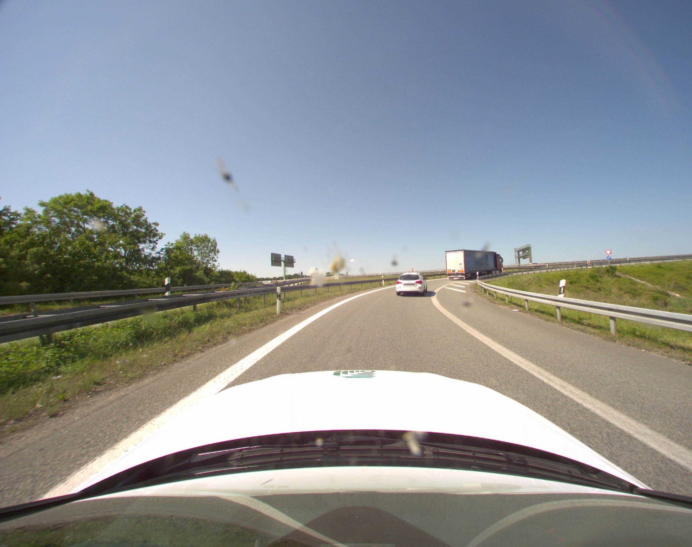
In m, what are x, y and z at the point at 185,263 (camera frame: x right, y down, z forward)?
(-17.52, -0.89, 27.37)

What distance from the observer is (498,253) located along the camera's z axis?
145 feet

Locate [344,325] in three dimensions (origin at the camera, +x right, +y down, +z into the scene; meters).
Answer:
(-0.20, 1.57, 7.67)

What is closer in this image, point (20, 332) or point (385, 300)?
point (20, 332)

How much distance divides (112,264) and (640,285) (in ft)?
217

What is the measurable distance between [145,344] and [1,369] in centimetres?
192

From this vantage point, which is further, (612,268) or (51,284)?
(612,268)

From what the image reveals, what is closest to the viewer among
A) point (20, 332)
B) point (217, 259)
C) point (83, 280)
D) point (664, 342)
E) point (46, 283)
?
point (20, 332)

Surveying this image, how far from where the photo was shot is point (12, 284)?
39.9ft

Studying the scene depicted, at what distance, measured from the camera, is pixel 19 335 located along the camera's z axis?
3988 mm

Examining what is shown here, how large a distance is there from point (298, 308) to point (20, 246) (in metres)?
16.4

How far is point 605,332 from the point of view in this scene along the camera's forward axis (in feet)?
21.3

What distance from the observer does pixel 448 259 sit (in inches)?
1351

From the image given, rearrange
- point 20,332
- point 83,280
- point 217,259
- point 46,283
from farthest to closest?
point 217,259
point 83,280
point 46,283
point 20,332

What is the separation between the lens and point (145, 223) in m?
25.6

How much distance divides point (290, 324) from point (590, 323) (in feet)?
29.5

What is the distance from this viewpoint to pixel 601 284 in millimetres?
39218

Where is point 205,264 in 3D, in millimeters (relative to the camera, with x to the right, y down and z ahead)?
(-17061, -837, 30468)

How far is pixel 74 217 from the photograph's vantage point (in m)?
21.3

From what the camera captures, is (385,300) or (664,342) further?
(385,300)

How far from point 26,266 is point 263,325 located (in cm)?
1620

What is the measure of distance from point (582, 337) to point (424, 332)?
3.69 m

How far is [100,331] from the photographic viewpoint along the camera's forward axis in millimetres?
5771
